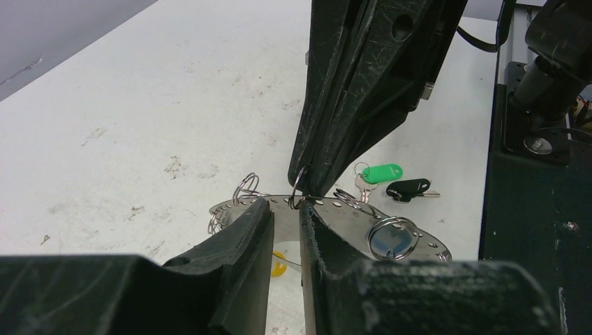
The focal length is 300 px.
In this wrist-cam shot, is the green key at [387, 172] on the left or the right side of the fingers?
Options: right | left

right

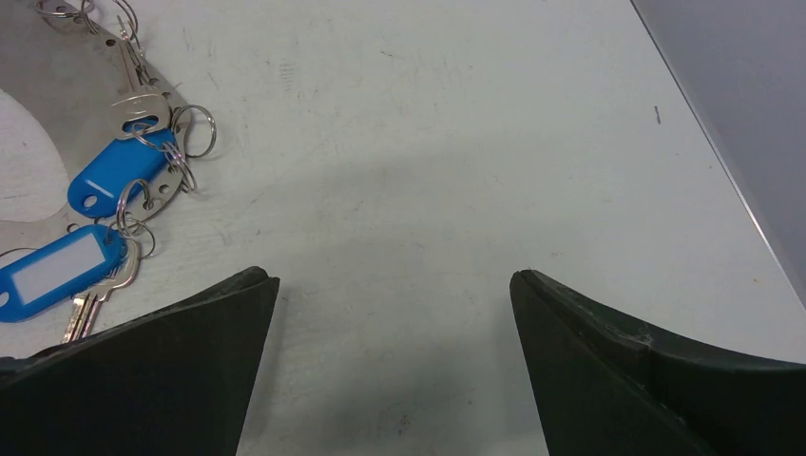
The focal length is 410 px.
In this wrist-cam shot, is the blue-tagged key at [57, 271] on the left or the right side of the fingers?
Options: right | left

left

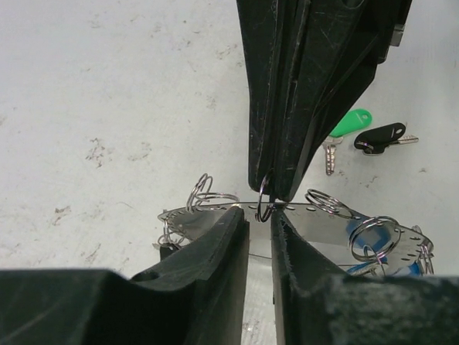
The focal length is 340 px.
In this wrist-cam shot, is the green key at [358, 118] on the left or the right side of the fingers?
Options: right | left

right

